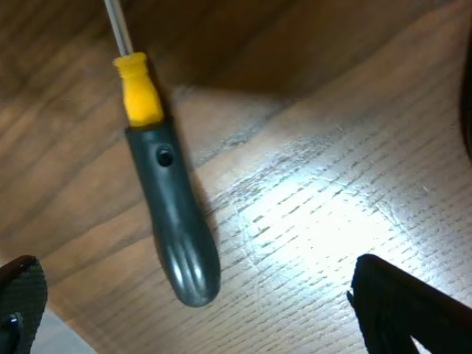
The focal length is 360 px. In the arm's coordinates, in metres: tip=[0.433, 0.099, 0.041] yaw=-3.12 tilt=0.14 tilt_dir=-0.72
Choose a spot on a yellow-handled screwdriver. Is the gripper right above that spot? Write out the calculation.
Yellow-handled screwdriver: at (186, 248)
Spot straight below the gripper: (203, 212)
Offset right in the image: about -0.005 m
Offset up in the image: about -0.012 m
Image right, in the arm's axes = (cos(yaw), sin(yaw)) = (cos(-3.12), sin(-3.12)) = (-1.000, -0.022)
Image up, in the arm's axes = (-sin(yaw), cos(yaw)) = (0.022, -1.000)
Move = offset right * image right + offset up * image up = -0.005 * (-1.000, -0.022) + (-0.012) * (0.022, -1.000) = (0.005, 0.012) m
Goal = tip + move = (0.433, 0.099) + (0.005, 0.012) = (0.438, 0.111) m
Distance to move = sqrt(0.005^2 + 0.012^2) = 0.013 m
Lined up (within 0.02 m)? 0.013 < 0.02, so yes
